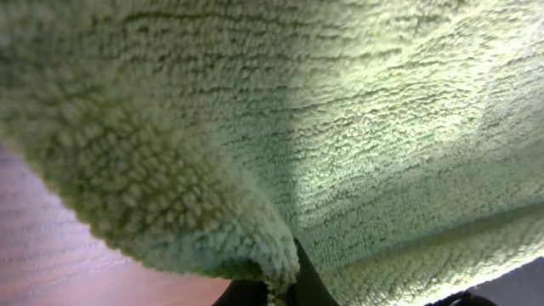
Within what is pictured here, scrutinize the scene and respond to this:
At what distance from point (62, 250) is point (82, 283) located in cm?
2.8

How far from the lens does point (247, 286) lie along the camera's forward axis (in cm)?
6.1

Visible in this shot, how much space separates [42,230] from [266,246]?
64 millimetres

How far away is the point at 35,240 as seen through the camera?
0.260 ft

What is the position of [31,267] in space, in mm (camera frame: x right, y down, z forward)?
(-78, 36, 87)

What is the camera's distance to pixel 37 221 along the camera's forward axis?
0.244ft

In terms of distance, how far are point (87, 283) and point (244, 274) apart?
8.0 centimetres

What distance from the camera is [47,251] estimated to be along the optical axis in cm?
8.5

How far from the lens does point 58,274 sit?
9.6 centimetres

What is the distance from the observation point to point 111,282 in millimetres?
114

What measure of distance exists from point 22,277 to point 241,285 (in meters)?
0.081

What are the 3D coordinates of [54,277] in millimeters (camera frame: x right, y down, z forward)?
(-78, 44, 97)

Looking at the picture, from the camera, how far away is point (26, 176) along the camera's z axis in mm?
63

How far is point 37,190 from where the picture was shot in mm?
67

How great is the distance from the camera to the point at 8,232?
0.073 meters

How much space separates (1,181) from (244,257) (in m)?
0.060

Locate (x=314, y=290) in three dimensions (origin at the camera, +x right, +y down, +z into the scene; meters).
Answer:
(0.009, 0.030, 0.060)
